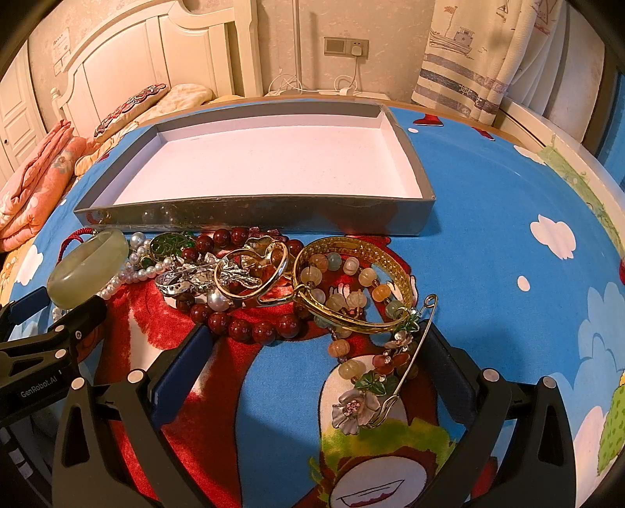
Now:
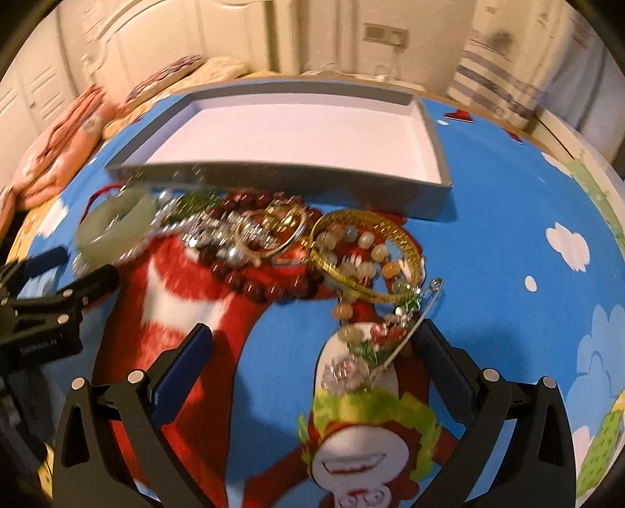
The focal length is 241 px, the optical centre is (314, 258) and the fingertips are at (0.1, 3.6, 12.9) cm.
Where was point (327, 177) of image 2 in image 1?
[303, 206]
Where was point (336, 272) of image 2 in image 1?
[326, 310]
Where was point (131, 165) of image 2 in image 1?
[100, 206]
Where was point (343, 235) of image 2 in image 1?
[327, 265]
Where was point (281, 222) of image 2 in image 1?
[260, 260]
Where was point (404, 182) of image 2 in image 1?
[384, 201]
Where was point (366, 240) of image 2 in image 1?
[351, 266]
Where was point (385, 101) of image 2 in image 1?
[353, 115]
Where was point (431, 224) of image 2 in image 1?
[415, 239]
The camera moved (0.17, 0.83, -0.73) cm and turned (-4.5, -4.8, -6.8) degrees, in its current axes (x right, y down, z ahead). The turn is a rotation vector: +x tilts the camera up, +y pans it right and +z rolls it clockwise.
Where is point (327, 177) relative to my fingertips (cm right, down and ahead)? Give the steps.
Match in image 1: (303, 206)
Lens distortion: small
Corrected for the turn = (303, 206) rotated by (4.5, 4.8, 6.8) degrees = (331, 186)
Shift in y = 186 - 177 = 9 px, too small to triangulate
Depth by eye: about 13.6 cm
Right of the camera: about 0.8 cm
Down from the camera: about -4.8 cm
Offset = (right, down, depth) - fingertips = (0.8, -4.8, 13.6) - (0.1, 3.6, 12.9) = (0.7, -8.4, 0.7) cm
Between the fingers? no
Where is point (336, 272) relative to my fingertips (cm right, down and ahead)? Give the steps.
Match in image 1: (326, 310)
Lens distortion: small
Corrected for the turn = (326, 310) rotated by (4.5, 4.8, 6.8) degrees = (341, 293)
Shift in y = 293 - 272 = 21 px
Pixels from centre = 293 - 258 = 35 px
Depth = (focal length * move down - pixels from centre * move ahead) / shift = (241 * 0.83 - 35 * (-0.73)) / 21 = (200.03 - (-25.55)) / 21 = 225.58 / 21 = 10.7 cm
Right of the camera = (x - centre x) * depth / focal length = (336 - 314) * 10.7 / 241 = 1.0 cm
Down from the camera = (y - centre y) * depth / focal length = (272 - 258) * 10.7 / 241 = 0.6 cm
Offset = (right, down, depth) - fingertips = (1.0, 0.6, 10.7) - (0.1, 3.6, 12.9) = (0.9, -3.0, -2.2) cm
Between the fingers? no
